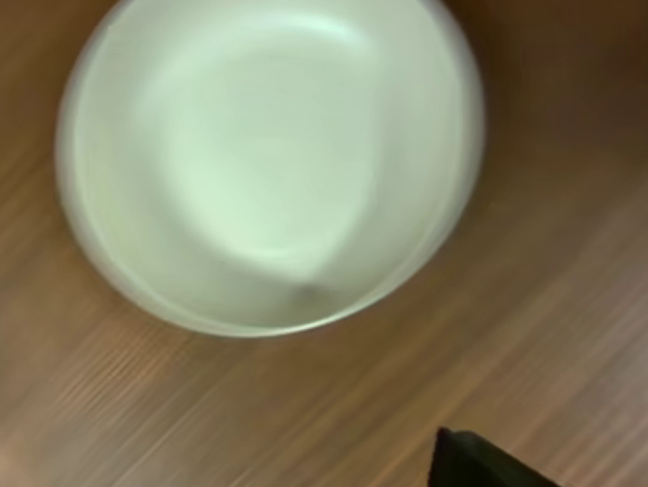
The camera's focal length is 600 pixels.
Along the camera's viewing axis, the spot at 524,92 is 33.5 cm out.
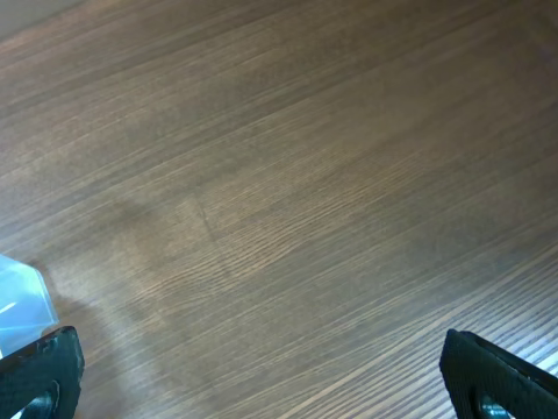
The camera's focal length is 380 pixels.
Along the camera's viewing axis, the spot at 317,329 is 34.5 cm out.
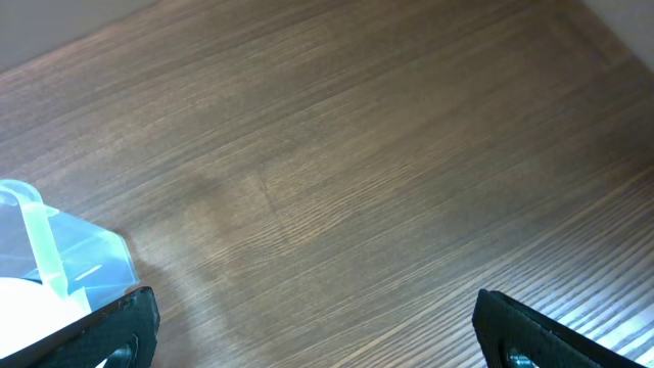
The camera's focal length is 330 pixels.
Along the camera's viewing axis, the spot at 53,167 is 39.9 cm out.
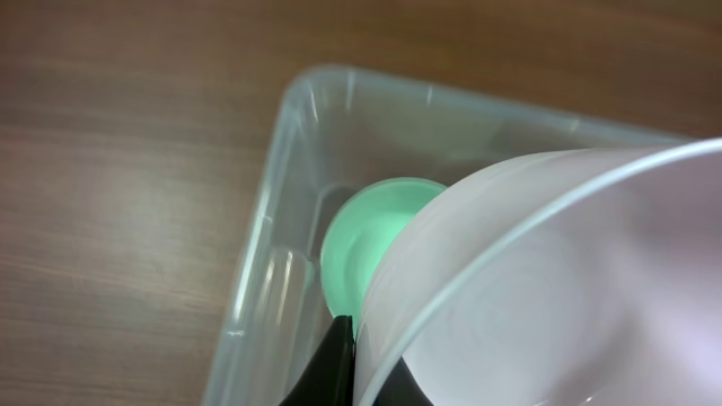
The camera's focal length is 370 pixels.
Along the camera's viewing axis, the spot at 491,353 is 11.8 cm out.
